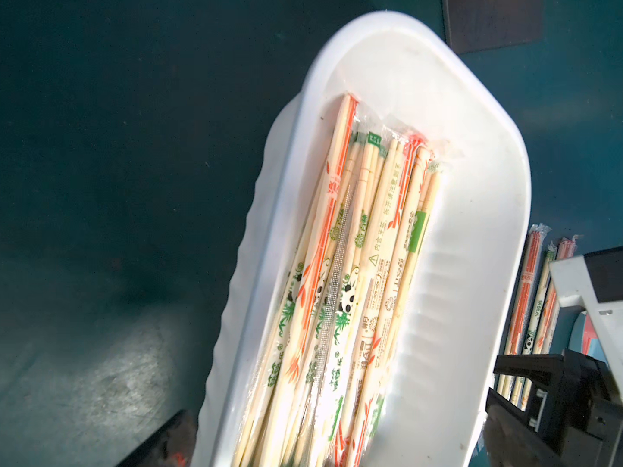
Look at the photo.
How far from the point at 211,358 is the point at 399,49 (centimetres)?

About 15.6 cm

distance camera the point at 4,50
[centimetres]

About 10.6 cm

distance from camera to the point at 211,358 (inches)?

About 5.9 in

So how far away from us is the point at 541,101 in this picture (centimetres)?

About 26.8 cm

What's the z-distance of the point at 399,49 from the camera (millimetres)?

About 111 mm

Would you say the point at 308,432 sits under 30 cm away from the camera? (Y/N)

Y

